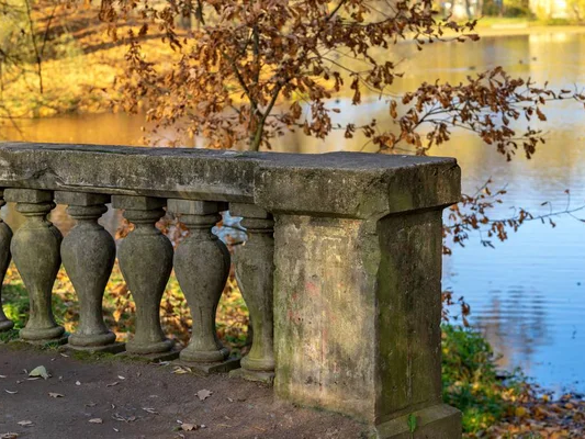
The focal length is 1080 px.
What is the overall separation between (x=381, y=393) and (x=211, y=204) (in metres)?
1.16

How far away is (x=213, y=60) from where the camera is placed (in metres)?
7.97

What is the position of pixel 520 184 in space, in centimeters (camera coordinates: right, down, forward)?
(374, -57, 1781)

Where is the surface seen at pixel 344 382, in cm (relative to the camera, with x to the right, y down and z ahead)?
(19, 59, 395)

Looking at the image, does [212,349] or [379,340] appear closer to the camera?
[379,340]

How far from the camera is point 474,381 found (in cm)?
1048

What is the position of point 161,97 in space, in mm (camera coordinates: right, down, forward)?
(-1050, -984, 8707)

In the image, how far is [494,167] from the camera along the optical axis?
1889cm

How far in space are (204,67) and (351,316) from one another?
15.0ft

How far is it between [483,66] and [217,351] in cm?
2964

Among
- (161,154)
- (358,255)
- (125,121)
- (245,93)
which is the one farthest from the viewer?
(125,121)

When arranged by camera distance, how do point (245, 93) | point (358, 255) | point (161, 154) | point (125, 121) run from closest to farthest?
point (358, 255) < point (161, 154) < point (245, 93) < point (125, 121)

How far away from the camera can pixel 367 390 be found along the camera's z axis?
3.87 m

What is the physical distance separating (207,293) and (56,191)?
887 millimetres

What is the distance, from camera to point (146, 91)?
28.7 feet

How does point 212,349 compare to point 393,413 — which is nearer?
point 393,413

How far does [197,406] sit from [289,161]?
41.1 inches

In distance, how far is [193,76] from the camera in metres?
8.16

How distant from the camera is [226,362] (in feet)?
15.5

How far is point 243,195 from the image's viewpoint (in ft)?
14.2

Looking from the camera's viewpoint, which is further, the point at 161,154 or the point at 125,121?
the point at 125,121

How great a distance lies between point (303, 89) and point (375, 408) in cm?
448

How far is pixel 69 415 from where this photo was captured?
4201 mm
